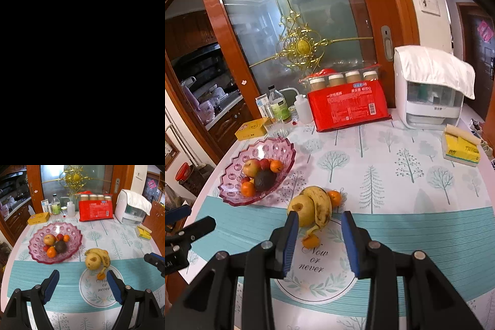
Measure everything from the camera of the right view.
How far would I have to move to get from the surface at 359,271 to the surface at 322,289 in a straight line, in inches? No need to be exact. 10 in.
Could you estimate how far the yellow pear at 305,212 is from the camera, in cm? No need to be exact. 31 cm.
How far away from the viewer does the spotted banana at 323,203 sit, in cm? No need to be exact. 30 cm.
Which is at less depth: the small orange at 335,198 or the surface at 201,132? The small orange at 335,198.
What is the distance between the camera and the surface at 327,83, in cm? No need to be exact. 50 cm.
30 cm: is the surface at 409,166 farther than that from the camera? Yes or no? Yes.
